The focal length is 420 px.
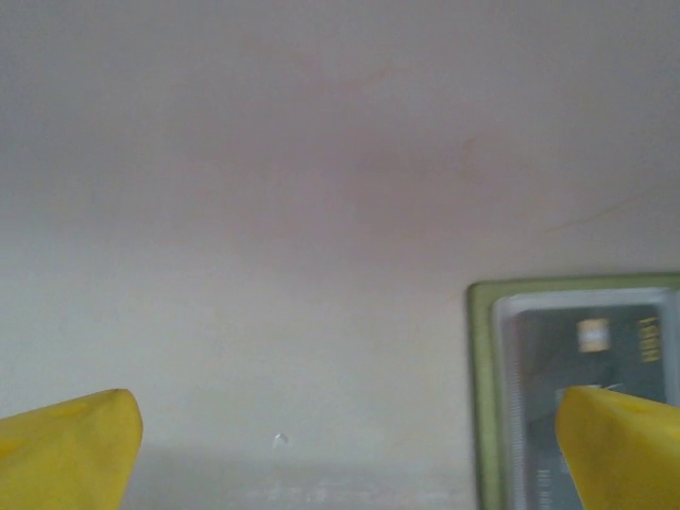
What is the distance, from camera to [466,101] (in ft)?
0.530

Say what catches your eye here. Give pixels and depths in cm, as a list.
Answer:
- card (596, 361): 15.0 cm

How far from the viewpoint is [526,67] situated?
0.537 ft

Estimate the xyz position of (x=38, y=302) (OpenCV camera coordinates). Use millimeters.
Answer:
(-109, 17, 149)

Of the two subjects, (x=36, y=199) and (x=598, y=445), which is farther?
(x=36, y=199)

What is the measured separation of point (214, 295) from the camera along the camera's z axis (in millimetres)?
153

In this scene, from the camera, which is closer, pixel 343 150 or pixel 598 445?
pixel 598 445

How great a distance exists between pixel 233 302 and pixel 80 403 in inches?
2.82

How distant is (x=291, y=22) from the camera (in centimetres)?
16.0

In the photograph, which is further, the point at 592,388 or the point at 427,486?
the point at 427,486

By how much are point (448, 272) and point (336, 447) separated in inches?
3.03

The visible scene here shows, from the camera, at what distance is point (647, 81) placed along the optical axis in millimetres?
166

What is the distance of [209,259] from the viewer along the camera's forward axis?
15.3cm

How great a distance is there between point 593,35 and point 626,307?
10.8cm

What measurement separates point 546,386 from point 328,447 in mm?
82

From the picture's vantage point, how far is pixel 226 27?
0.158 metres

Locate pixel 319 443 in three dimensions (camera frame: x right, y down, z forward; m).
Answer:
(-0.008, 0.069, 0.152)

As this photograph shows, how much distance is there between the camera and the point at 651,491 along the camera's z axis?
0.219 ft
